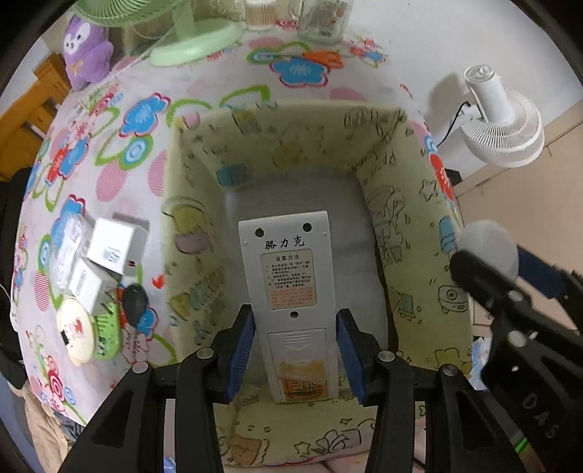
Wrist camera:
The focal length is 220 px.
Measured from the camera, the farther of the surface at x=333, y=225 and the surface at x=286, y=130 is the surface at x=333, y=225.
The picture puts the surface at x=157, y=358 at a depth of 168 mm.
In the comparison between the surface at x=238, y=274 and the surface at x=309, y=358, the closer to the camera is the surface at x=309, y=358.
